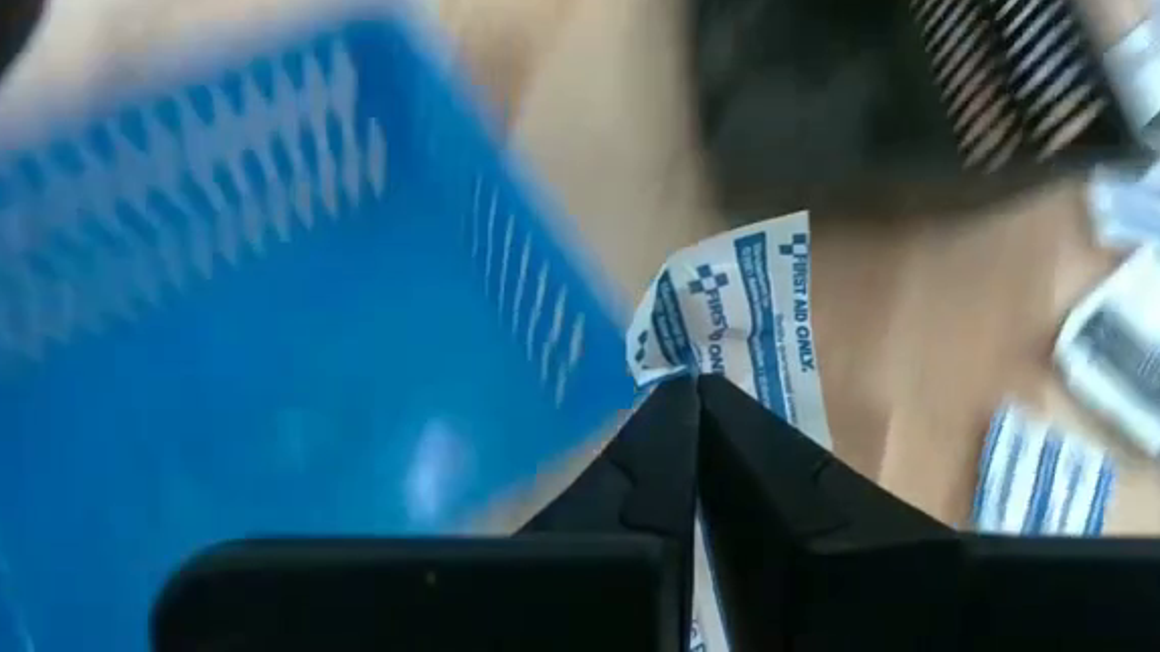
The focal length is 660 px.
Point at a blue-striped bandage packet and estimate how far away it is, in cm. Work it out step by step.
Location: (1045, 468)
Edge pixels: (979, 465), (1110, 483)
Apparent size = √((1110 - 979)² + (483 - 465)²) = 132 px
True size ≈ 3.7 cm
Depth = focal length × true size / apparent size = 660 × 3.7 / 132 = 18.5 cm
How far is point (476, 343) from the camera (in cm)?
17.6
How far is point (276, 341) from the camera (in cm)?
17.1
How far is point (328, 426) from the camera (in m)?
0.165
